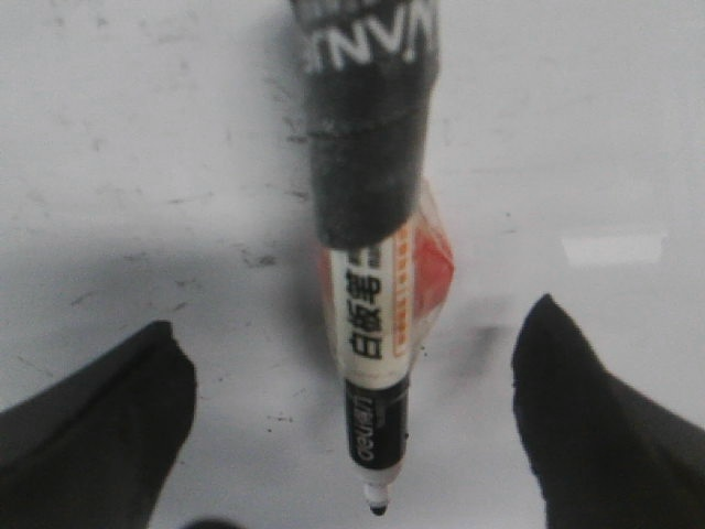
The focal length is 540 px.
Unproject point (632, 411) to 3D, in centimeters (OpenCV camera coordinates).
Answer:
(4.0, 2.5, 7.9)

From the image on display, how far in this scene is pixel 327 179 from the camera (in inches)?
3.29

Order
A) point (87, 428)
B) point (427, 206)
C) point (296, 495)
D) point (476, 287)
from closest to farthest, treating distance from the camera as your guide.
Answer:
1. point (87, 428)
2. point (427, 206)
3. point (476, 287)
4. point (296, 495)

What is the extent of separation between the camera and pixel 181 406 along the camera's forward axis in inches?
4.21

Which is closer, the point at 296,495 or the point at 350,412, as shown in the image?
the point at 350,412

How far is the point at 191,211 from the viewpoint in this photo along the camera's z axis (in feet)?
0.43

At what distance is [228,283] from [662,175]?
0.11 meters

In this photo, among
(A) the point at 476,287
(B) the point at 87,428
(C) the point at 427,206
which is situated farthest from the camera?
(A) the point at 476,287

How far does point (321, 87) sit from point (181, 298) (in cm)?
8.4

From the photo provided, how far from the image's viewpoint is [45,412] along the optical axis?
0.07 metres

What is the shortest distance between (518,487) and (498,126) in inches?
4.83

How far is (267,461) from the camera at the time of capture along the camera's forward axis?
170 mm

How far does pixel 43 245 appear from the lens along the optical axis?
13.5 centimetres

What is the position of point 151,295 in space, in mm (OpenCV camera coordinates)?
(-52, 14, 140)

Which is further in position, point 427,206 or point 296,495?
point 296,495

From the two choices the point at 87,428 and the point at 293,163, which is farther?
the point at 293,163

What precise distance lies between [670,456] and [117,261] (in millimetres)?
122

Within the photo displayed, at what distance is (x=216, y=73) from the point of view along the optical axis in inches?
4.52

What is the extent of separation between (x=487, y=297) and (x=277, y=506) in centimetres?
10.5

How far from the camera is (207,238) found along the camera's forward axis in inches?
5.25

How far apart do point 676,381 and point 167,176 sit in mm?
147

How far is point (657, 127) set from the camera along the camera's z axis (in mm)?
119

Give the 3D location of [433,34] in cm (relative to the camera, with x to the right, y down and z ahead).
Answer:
(1.5, -4.0, 10.5)
